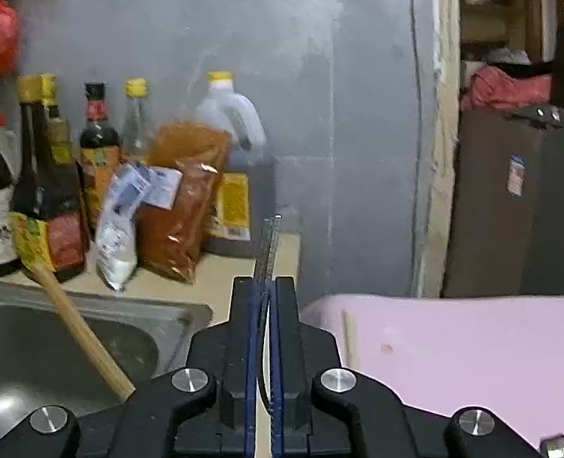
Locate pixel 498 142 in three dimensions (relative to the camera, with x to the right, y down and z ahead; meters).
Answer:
(0.643, -0.240, 1.209)

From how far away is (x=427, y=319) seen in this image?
1.529ft

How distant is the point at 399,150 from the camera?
66.8 cm

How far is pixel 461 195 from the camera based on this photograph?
1.503 metres

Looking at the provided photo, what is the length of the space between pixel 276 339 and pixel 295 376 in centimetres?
1.4

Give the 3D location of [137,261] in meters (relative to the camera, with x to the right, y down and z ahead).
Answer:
(-0.197, 0.047, 0.597)

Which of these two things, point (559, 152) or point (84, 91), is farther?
point (559, 152)

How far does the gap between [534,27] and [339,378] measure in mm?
2072

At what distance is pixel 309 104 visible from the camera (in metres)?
0.649

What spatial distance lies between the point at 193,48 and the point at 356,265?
0.431 meters

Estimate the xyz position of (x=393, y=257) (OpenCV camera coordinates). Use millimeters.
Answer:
(185, 50, 732)

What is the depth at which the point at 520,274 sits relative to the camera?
1.120 metres

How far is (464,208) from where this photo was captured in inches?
58.56

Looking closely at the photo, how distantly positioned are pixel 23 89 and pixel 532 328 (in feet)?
2.143

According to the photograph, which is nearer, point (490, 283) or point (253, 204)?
point (253, 204)

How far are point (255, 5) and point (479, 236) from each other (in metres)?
1.097

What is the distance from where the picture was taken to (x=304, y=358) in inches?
3.62

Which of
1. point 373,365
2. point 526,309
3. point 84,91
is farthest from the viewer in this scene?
point 84,91

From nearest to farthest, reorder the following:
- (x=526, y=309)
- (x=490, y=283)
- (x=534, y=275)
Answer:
(x=526, y=309) < (x=534, y=275) < (x=490, y=283)

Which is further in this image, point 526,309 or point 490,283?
point 490,283

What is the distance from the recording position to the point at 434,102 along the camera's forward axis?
642mm

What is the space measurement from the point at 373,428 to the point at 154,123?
26.32 inches

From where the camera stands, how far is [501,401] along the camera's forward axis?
342 millimetres
